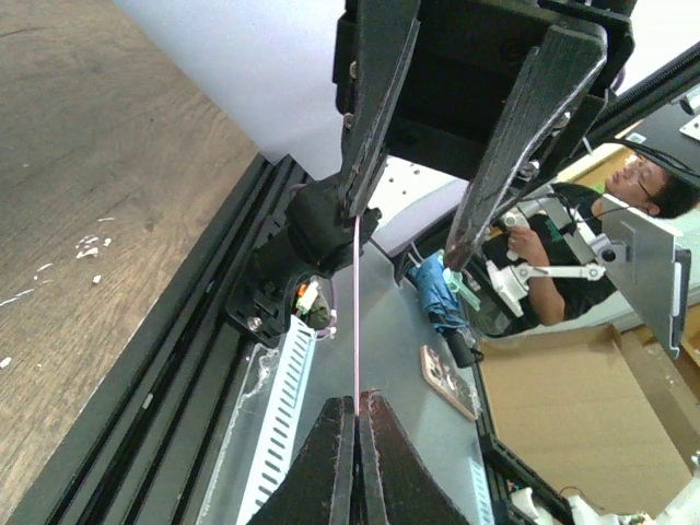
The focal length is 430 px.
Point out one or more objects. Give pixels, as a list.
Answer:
- credit card (357, 306)

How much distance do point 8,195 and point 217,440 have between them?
24.4cm

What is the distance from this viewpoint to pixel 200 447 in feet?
1.078

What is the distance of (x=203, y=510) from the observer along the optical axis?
0.988 feet

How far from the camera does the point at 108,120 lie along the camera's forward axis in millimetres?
443

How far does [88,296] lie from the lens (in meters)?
0.321

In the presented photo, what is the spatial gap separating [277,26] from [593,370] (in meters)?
3.232

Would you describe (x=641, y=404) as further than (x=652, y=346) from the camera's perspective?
No

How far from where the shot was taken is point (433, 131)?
0.560ft

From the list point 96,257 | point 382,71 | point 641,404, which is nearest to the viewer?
point 382,71

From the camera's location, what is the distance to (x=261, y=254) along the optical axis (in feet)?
1.563

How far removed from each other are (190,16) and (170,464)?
0.612m

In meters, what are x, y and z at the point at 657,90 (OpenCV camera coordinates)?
(0.450, -0.261, 0.628)

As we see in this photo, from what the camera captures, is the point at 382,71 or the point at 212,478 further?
the point at 212,478

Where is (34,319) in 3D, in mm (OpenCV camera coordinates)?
(-214, 36, 283)

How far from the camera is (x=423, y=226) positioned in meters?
0.804

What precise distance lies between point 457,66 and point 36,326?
30.2cm

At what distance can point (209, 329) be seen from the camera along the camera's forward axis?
396 millimetres
